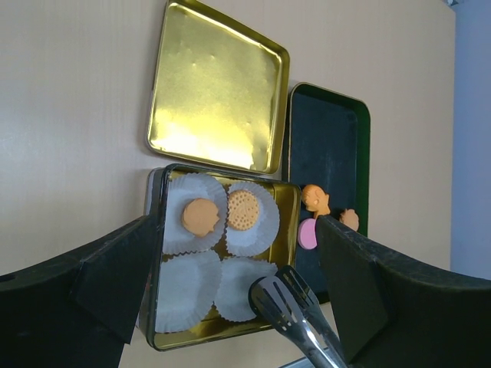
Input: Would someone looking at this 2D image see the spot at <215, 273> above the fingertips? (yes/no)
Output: No
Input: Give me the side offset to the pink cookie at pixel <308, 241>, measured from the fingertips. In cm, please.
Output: 9.3 cm to the right
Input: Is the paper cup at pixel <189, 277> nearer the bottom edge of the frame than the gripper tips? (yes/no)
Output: Yes
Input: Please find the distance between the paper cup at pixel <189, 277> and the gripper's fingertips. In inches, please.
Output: 8.1 in
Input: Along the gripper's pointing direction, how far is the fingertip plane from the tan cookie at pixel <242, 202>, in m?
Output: 0.132 m
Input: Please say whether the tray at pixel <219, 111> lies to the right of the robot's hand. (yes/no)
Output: No
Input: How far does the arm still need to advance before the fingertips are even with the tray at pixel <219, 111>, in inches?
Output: 8.5 in
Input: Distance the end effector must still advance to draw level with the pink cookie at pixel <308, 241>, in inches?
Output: 5.1 in
